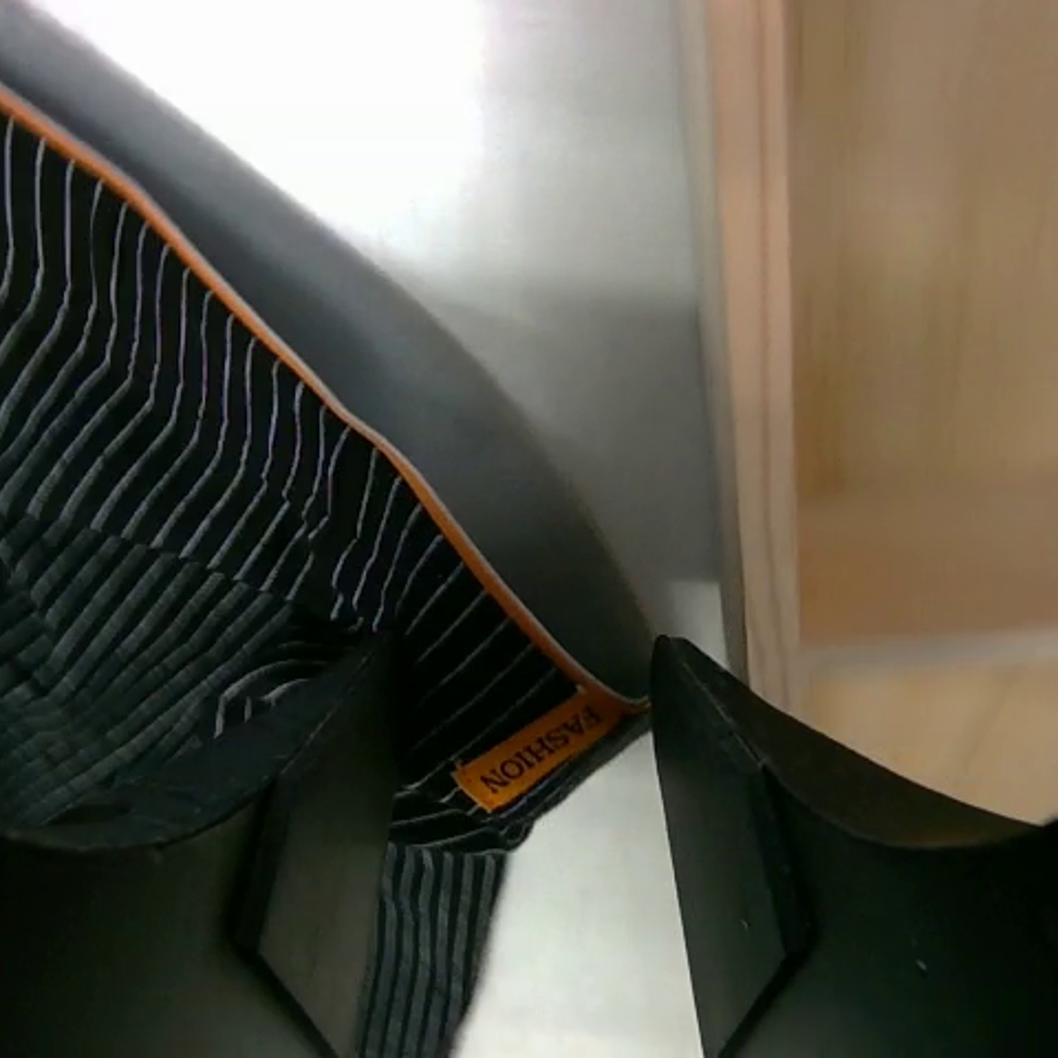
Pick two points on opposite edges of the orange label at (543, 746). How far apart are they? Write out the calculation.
Physical size ≈ 3.2 cm
Edge pixels: (468, 795), (613, 702)
Apparent size = √((613 − 468)² + (795 − 702)²) = 172 px
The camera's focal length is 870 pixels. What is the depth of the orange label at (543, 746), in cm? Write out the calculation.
Depth = focal length × physical size / apparent size = 870 × 3.2 / 172 = 16.2 cm
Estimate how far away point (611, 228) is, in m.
0.13
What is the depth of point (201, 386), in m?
0.15
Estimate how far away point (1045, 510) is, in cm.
14.8
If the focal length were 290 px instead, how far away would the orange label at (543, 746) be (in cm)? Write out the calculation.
Depth = focal length × physical size / apparent size = 290 × 3.2 / 172 = 5.4 cm
